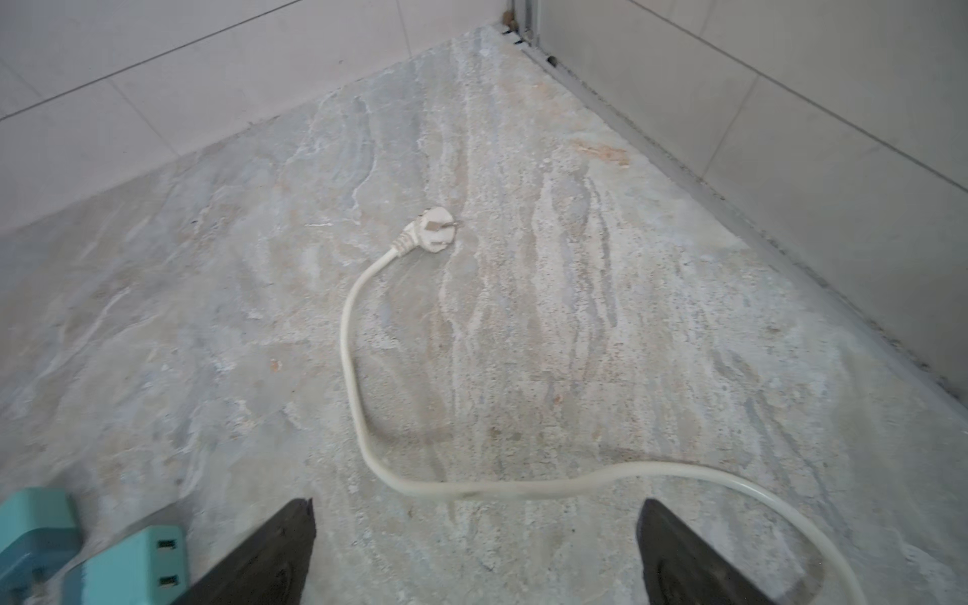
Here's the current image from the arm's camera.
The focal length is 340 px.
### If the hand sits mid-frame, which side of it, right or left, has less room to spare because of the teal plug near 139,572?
Left

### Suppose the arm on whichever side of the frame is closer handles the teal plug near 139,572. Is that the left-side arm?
Yes

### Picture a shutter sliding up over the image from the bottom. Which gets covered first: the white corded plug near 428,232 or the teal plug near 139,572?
The teal plug

